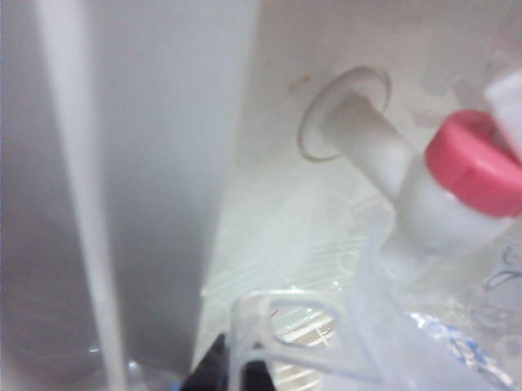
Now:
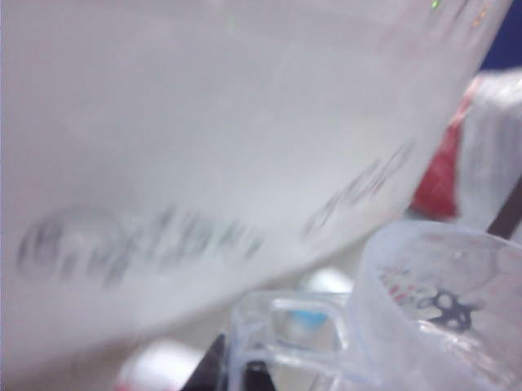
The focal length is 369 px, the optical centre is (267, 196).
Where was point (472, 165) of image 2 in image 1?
out of view
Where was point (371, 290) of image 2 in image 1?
moved
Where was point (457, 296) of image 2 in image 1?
out of view
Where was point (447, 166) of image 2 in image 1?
out of view
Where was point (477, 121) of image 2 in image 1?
out of view
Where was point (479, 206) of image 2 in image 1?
out of view
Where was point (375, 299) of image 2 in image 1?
moved
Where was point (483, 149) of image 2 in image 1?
out of view
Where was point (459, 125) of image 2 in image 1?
out of view
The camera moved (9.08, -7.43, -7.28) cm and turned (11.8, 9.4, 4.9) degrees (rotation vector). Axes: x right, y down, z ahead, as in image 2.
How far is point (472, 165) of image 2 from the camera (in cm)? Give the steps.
Same point in image 1: out of view, so can't triangulate
Estimated depth ≈ 39.3 cm
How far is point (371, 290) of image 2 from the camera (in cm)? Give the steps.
Same point in image 1: it moved, so can't triangulate
Estimated depth ≈ 12.6 cm
